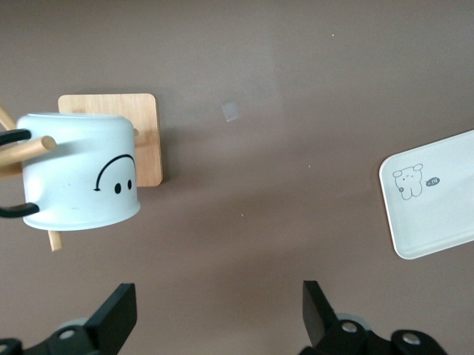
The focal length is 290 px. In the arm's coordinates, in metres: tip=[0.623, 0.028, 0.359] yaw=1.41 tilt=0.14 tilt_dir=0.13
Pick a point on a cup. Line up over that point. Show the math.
Cup: pixel (79, 185)
Spot straight below the gripper: (225, 171)
Offset right in the picture ≈ -0.100 m
Offset up in the picture ≈ 0.052 m (as if seen from straight overhead; perspective puts the point's pixel below the landing spot)
Picture right, in the arm's axes = (cos(yaw), sin(yaw)) = (cos(1.41), sin(1.41)) = (0.160, 0.987)
Picture up, in the arm's axes = (-sin(yaw), cos(yaw)) = (-0.987, 0.160)
Move = offset right × picture right + offset up × picture up = -0.100 × (0.160, 0.987) + 0.052 × (-0.987, 0.160) = (-0.067, -0.090) m
New position = tip + move = (0.623, 0.028) + (-0.067, -0.090) = (0.556, -0.062) m
Length of the move = √((-0.067)² + (-0.090)²) = 0.112 m
Lined up before moving (within 0.02 m)? 0.112 ≥ 0.02, so no
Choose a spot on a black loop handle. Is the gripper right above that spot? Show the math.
Black loop handle: pixel (24, 210)
Spot straight below the gripper: (225, 171)
Offset right in the picture ≈ -0.136 m
Offset up in the picture ≈ 0.036 m (as if seen from straight overhead; perspective puts the point's pixel below the landing spot)
Picture right, in the arm's axes = (cos(yaw), sin(yaw)) = (cos(1.41), sin(1.41)) = (0.160, 0.987)
Picture up, in the arm's axes = (-sin(yaw), cos(yaw)) = (-0.987, 0.160)
Move = offset right × picture right + offset up × picture up = -0.136 × (0.160, 0.987) + 0.036 × (-0.987, 0.160) = (-0.057, -0.128) m
New position = tip + move = (0.623, 0.028) + (-0.057, -0.128) = (0.566, -0.100) m
Length of the move = √((-0.057)² + (-0.128)²) = 0.140 m
Lined up (within 0.02 m)? 0.140 ≥ 0.02, so no
